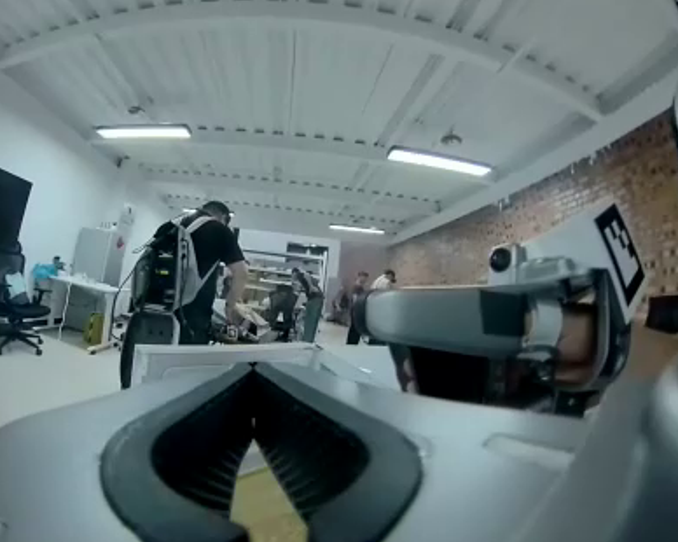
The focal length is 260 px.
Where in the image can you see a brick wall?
[544, 217]

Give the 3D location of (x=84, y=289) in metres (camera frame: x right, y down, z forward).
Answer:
(-2.897, 0.310, 2.171)

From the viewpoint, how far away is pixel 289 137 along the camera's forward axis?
9.725 ft

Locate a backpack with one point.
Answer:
(166,268)

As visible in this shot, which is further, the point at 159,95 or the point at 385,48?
the point at 159,95

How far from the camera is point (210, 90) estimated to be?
2.045 m

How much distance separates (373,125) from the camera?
108.09 inches

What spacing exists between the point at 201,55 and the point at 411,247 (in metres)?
4.934

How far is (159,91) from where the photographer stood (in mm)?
1930

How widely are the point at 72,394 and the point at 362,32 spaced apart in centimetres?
336.2

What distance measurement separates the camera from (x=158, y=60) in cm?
153.4

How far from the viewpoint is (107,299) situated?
2.233 meters

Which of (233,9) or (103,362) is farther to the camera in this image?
(103,362)

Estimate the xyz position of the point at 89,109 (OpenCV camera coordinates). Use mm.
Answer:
(-2906, -1988, 1902)

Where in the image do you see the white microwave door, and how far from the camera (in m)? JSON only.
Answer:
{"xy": [179, 361], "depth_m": 0.307}

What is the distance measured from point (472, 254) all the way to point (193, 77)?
413.8cm

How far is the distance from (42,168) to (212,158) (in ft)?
7.851

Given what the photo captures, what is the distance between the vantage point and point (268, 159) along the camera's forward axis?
3.545m

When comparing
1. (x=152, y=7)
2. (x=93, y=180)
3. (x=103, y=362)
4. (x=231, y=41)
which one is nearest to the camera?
(x=152, y=7)

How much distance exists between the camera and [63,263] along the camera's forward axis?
2.172 metres
